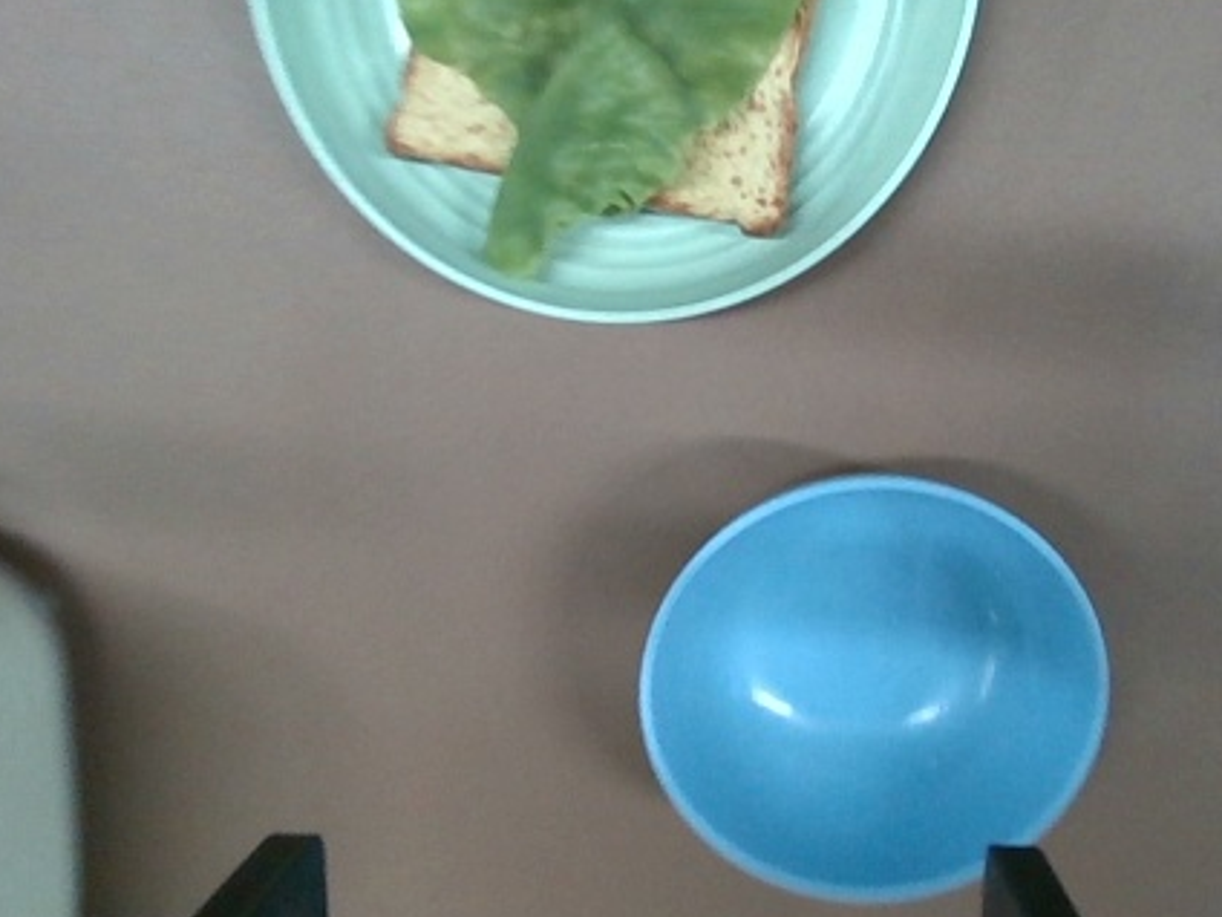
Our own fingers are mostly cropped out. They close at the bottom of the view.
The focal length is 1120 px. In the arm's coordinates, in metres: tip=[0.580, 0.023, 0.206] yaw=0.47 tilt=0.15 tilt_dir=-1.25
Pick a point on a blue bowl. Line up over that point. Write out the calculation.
Blue bowl: at (874, 670)
Where the gripper would land: (702, 567)
Gap right in the image: about 0.054 m
Gap up in the image: about -0.051 m
Image right, in the arm's axes = (cos(yaw), sin(yaw)) = (cos(0.47), sin(0.47)) = (0.892, 0.453)
Image up, in the arm's axes = (-sin(yaw), cos(yaw)) = (-0.453, 0.892)
Move = gap right * image right + gap up * image up = 0.054 * (0.892, 0.453) + (-0.051) * (-0.453, 0.892) = (0.071, -0.021) m
New position = tip + move = (0.580, 0.023) + (0.071, -0.021) = (0.651, 0.002) m
Length of the move = sqrt(0.071^2 + (-0.021)^2) = 0.074 m
Lined up already (within 0.02 m)? 0.074 >= 0.02, so no
